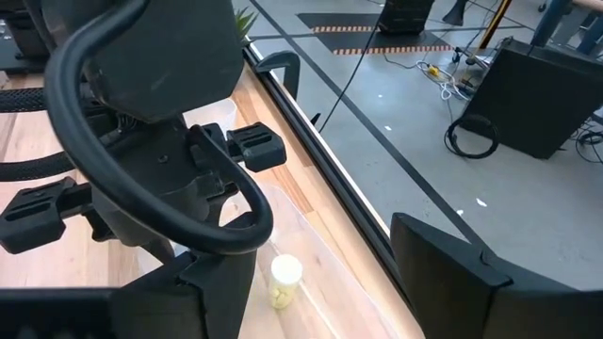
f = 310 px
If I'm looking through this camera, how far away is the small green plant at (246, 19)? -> The camera is 55.2 cm from the small green plant at (246, 19).
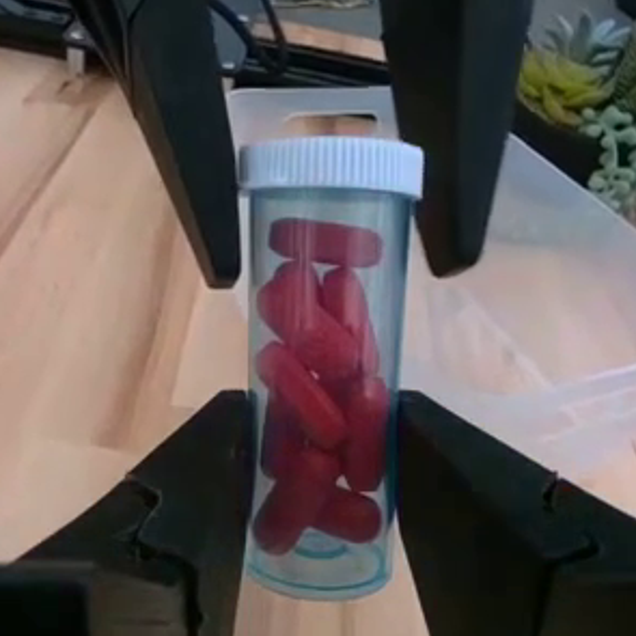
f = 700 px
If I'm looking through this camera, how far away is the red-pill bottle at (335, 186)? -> The camera is 9.4 cm from the red-pill bottle at (335, 186).
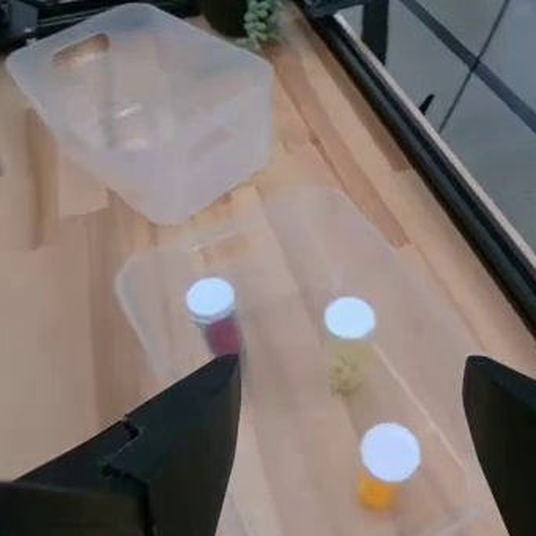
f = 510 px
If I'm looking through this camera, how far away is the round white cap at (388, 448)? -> The camera is 22.7 cm from the round white cap at (388, 448).
